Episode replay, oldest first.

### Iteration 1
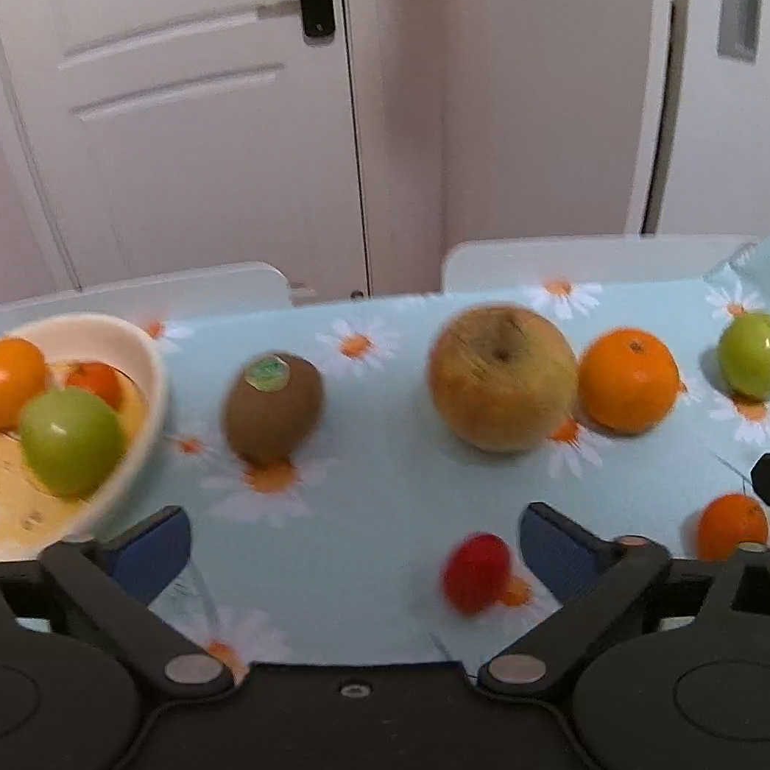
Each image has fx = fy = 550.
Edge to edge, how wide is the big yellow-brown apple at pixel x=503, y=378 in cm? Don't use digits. seven centimetres

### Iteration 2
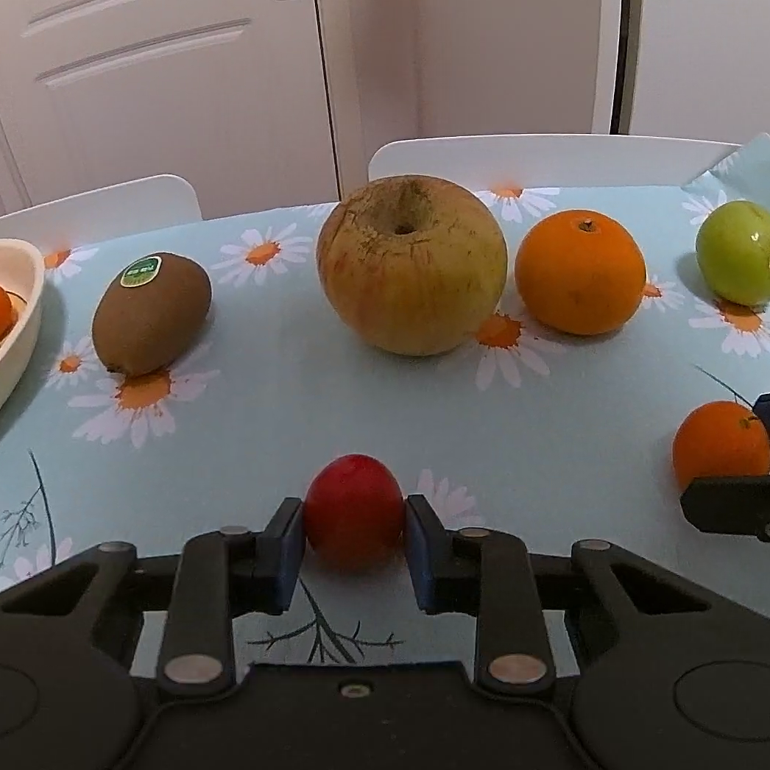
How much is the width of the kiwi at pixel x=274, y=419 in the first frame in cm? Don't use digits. five centimetres
